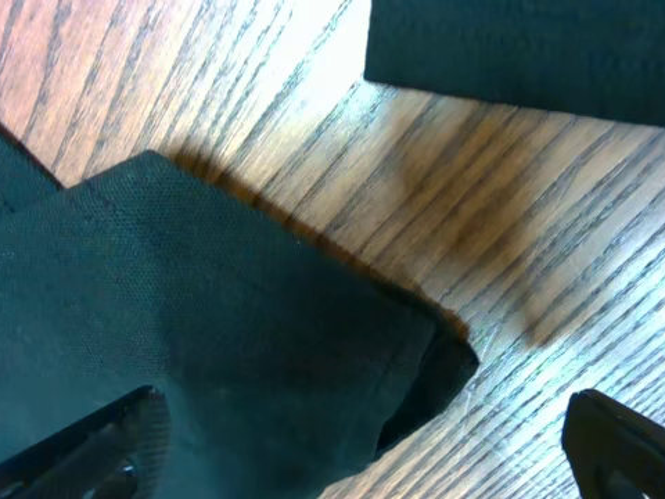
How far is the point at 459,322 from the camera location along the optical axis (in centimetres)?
11.1

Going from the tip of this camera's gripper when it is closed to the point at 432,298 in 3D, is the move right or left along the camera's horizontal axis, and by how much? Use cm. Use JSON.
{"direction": "right", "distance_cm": 1.8}

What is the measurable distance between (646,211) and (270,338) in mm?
91

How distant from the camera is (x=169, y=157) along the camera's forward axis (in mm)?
115

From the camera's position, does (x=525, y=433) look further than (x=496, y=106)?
Yes

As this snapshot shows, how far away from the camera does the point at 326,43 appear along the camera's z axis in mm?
98

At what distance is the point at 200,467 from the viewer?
13.5 centimetres

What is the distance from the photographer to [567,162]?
0.09 m

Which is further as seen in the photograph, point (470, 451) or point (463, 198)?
point (470, 451)

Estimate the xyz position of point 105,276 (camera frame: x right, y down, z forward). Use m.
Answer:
(-0.055, 0.007, 0.113)

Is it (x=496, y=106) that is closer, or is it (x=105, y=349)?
(x=496, y=106)

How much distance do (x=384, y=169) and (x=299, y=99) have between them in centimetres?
2.5

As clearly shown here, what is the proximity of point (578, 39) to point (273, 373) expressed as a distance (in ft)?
0.33

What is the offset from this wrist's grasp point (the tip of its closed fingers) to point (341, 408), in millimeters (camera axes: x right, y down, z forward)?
(-5, 5, 18)

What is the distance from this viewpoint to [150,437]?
3.57 inches

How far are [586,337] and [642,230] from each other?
2.8cm

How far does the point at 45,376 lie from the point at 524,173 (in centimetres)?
13.7

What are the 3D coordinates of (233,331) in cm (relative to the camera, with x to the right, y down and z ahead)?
(-2.4, 2.0, 11.3)

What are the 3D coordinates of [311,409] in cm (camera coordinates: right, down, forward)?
(-0.5, 4.1, 11.5)

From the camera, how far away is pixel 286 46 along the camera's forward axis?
10.0cm

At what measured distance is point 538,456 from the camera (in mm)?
118

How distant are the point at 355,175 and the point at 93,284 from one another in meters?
0.07

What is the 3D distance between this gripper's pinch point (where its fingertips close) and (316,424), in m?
0.03

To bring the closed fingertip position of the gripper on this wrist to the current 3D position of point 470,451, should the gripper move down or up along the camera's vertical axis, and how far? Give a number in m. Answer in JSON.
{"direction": "down", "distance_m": 0.021}

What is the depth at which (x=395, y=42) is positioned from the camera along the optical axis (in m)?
0.09
